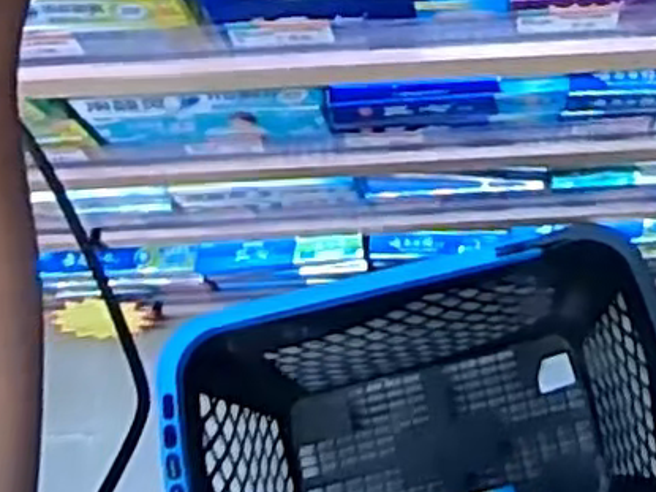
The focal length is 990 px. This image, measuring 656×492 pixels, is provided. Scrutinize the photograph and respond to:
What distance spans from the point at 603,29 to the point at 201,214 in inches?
26.83

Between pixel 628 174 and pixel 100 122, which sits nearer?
pixel 100 122

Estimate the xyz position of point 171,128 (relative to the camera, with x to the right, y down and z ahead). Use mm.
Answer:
(-150, -116, 1018)

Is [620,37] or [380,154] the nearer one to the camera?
[620,37]

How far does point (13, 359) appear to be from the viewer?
0.210m

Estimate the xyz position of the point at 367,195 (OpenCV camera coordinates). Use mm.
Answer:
(54, -65, 1288)

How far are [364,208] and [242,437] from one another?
354 millimetres

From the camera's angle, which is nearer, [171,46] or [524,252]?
[171,46]

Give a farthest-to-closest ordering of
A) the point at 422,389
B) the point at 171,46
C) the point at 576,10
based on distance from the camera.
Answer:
the point at 422,389, the point at 171,46, the point at 576,10

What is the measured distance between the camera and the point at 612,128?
1023 millimetres

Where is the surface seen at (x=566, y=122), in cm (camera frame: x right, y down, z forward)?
(24.9, -12.9, 100.5)

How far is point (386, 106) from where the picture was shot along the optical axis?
97.1 cm

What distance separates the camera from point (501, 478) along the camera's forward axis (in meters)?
1.562

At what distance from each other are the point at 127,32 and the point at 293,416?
0.887 meters

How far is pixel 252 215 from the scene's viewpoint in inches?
51.96

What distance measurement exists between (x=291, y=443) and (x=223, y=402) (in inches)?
12.55

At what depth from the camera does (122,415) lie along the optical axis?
1.700m

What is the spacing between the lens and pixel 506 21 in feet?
2.566

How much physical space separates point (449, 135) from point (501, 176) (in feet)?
0.773

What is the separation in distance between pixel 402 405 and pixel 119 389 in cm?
45.4

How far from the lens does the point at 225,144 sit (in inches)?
42.24

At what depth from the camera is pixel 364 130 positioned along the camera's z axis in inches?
40.50

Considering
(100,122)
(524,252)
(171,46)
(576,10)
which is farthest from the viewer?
(524,252)
